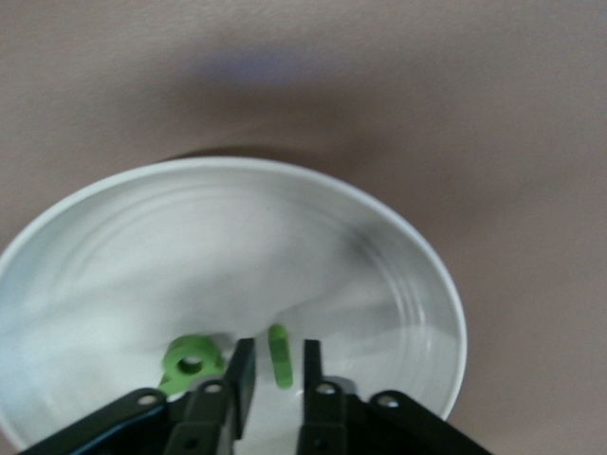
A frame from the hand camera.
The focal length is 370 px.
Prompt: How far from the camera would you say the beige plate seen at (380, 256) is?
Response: 15 centimeters

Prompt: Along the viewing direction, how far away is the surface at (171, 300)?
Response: 16 centimeters

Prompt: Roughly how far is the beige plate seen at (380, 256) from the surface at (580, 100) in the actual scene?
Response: 10 centimeters

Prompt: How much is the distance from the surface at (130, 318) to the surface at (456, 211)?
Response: 15 centimeters

